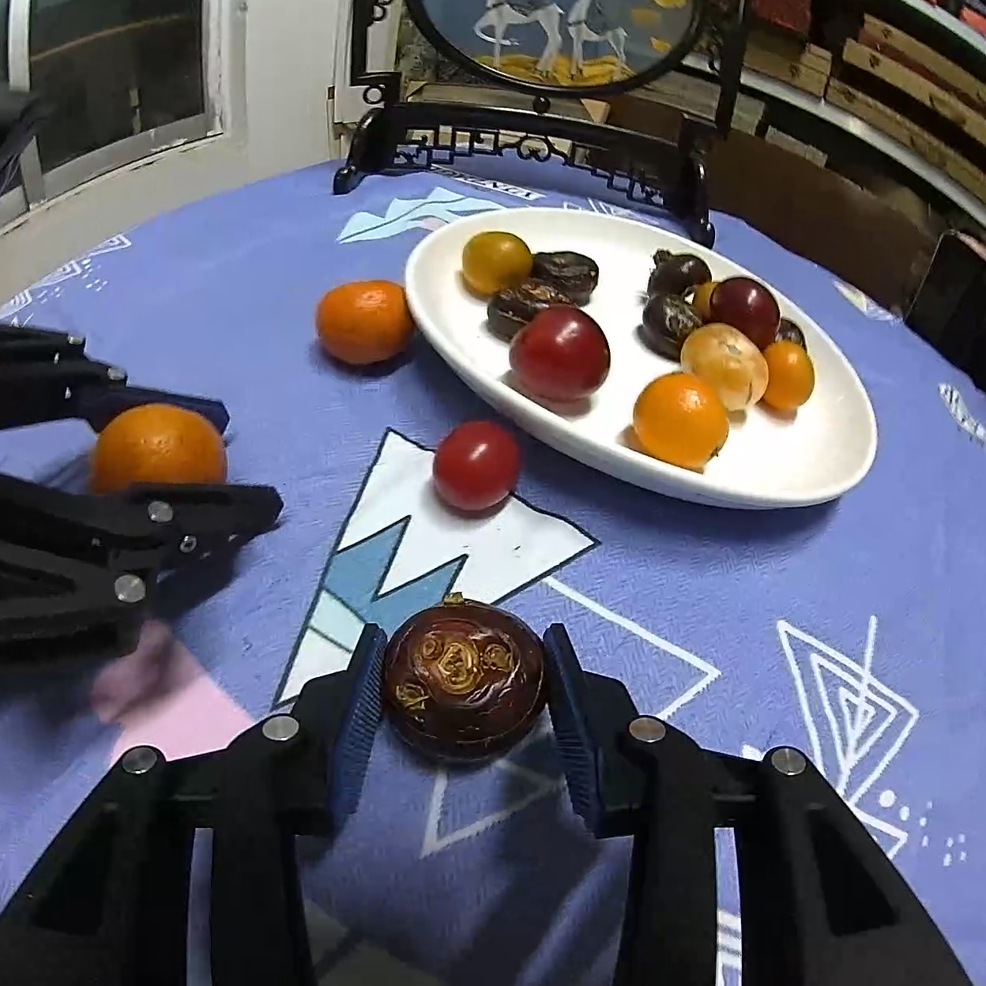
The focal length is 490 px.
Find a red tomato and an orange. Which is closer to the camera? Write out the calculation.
Red tomato: at (478, 459), depth ≈ 15.1 cm
Orange: at (148, 442), depth ≈ 11.7 cm
Depths: 11.7 < 15.1
Answer: orange
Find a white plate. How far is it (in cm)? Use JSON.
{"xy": [772, 463], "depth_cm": 18.8}
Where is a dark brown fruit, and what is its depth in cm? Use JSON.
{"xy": [464, 684], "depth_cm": 10.3}
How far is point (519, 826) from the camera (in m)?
0.105
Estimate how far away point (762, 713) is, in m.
0.126
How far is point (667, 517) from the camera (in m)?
0.172
